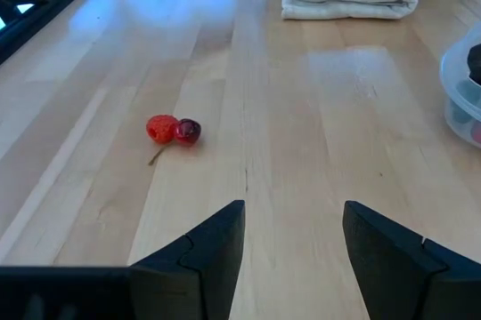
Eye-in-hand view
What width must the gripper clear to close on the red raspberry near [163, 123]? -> 0.9 inches.
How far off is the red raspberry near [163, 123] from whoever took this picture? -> 9.4 inches.
